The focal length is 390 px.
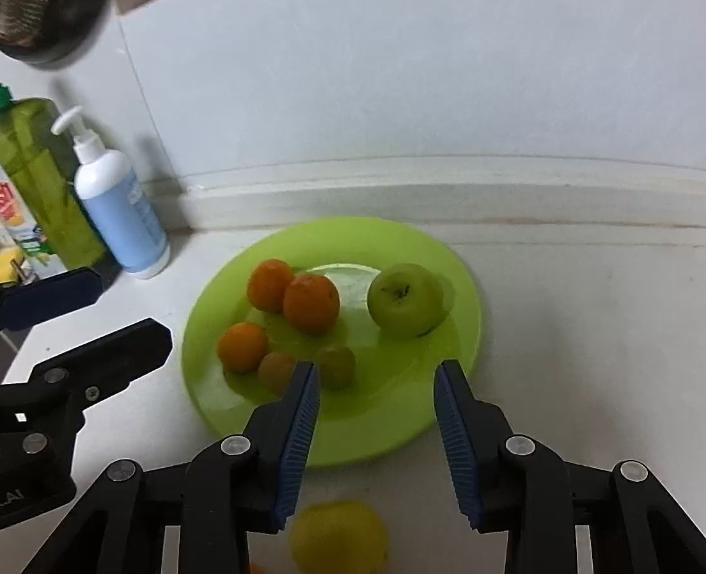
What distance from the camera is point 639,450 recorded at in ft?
0.606

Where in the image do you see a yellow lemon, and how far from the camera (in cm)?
(339, 544), 15.2 cm

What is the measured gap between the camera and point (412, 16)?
0.239 metres

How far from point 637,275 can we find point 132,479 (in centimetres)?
36.3

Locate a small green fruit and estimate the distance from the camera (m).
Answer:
[337, 366], 0.244 m

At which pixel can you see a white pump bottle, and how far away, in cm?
(117, 208), 31.0 cm

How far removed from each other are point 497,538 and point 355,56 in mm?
342

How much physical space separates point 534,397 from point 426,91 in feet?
0.795

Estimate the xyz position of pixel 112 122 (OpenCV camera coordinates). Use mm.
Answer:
(-261, -170, 339)

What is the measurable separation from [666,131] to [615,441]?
0.273m

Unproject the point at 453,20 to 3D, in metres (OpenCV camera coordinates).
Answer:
(0.072, -0.196, 0.235)

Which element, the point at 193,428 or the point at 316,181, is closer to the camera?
the point at 193,428

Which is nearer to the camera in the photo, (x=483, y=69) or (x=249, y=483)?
(x=249, y=483)

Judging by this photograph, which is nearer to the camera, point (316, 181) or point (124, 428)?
point (124, 428)

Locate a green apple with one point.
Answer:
[407,298]

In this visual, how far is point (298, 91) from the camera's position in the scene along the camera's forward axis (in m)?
0.301

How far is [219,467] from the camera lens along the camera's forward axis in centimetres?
7.3

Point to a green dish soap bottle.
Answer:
[38,182]

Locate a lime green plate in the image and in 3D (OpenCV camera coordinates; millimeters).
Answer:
(382, 406), at (17, 74, 234)

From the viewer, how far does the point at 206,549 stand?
5.2cm

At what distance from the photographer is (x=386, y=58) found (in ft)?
0.881

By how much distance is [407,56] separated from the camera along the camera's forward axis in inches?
10.41

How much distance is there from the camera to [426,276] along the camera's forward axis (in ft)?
0.819
